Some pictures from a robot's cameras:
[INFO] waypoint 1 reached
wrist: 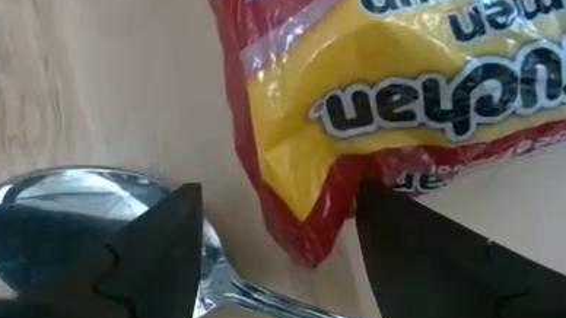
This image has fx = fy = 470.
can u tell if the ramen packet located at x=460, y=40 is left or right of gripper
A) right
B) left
A) right
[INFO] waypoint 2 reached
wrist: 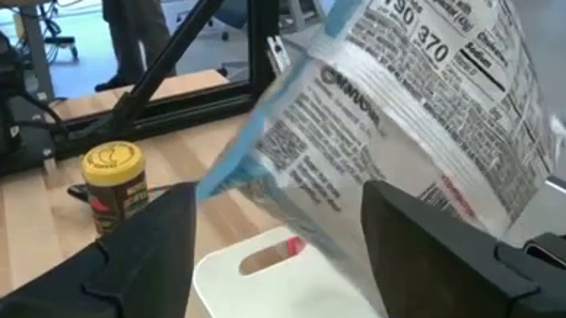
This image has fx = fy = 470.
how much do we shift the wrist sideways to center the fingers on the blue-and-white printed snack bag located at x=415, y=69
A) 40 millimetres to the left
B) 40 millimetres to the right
B) 40 millimetres to the right
